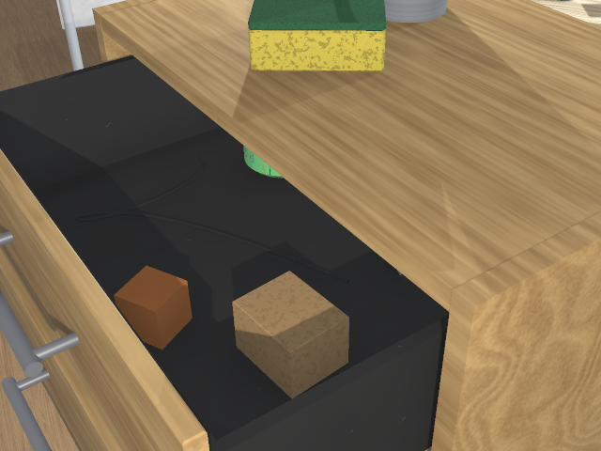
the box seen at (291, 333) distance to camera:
49.2 centimetres.
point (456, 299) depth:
38.2 centimetres.
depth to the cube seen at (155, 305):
52.6 centimetres.
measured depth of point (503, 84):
55.8 centimetres.
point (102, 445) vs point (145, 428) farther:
Point (102, 445).
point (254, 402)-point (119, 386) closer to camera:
Point (119, 386).
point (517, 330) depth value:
41.1 centimetres.
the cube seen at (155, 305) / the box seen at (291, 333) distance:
10.0 centimetres.
